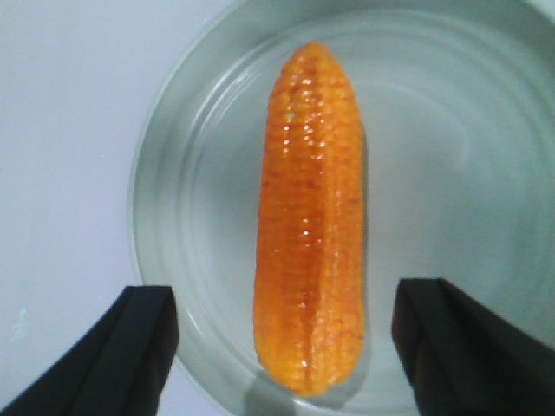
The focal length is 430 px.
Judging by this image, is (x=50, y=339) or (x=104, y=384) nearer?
(x=104, y=384)

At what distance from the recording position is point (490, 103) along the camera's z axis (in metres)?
0.167

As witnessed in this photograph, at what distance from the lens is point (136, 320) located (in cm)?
9.3

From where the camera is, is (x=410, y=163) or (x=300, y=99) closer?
(x=300, y=99)

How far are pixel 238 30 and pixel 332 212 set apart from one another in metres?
0.093

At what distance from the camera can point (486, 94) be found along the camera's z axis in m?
0.167

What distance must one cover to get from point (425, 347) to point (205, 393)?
0.132 meters

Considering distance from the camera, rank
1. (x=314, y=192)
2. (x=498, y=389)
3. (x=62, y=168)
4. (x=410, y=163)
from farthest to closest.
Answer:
(x=62, y=168) > (x=410, y=163) > (x=314, y=192) > (x=498, y=389)

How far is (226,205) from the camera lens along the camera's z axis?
0.690 ft

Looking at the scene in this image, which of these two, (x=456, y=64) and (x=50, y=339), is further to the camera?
(x=50, y=339)

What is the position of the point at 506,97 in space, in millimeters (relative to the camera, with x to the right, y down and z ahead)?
(88, -38, 164)

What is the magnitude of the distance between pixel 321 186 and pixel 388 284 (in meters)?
0.060

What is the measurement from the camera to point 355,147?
157mm

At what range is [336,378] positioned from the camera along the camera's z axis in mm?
157

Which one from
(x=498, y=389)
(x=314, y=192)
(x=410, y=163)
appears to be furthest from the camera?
(x=410, y=163)

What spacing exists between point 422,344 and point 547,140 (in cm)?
10.9

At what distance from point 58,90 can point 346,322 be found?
214 mm

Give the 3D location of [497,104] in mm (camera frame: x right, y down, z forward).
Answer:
(86, -36, 166)

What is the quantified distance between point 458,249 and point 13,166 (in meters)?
0.258

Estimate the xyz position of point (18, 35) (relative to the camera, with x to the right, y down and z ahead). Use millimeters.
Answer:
(-159, -101, 268)

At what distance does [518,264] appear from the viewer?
164mm

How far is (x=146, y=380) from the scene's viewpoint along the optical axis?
3.27 inches

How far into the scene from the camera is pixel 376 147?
7.30 inches
